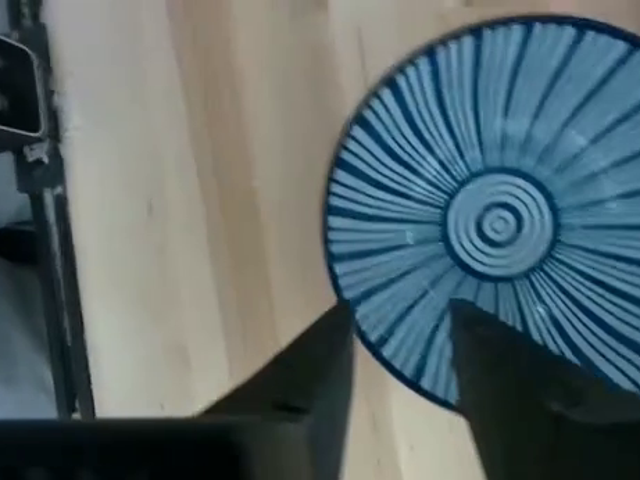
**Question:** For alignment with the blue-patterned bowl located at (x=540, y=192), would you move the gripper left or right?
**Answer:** right

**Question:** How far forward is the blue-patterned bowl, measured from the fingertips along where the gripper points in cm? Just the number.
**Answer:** 7.1

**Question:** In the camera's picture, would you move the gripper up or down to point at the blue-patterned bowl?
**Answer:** up

